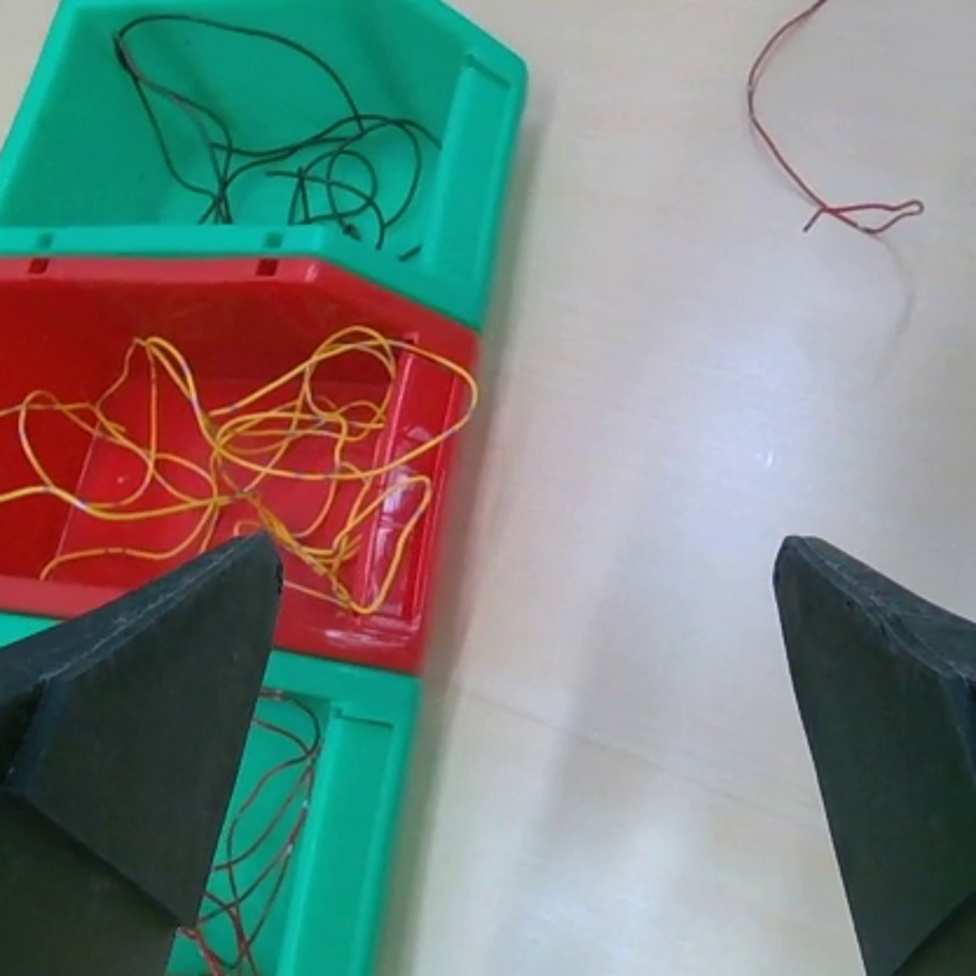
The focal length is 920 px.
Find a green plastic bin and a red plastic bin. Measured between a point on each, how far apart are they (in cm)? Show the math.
Green plastic bin: pixel (83, 183), depth ≈ 35.9 cm
Red plastic bin: pixel (26, 324), depth ≈ 33.2 cm
Difference across the image ≈ 6.0 cm
Depth difference = 35.9 - 33.2 = 2.7 cm
Total distance = sqrt(difference across the image^2 + depth difference^2) = sqrt(6.0^2 + 2.7^2) = 6.6 cm
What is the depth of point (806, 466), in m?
0.315
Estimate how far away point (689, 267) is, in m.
0.350
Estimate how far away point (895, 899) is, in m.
0.101
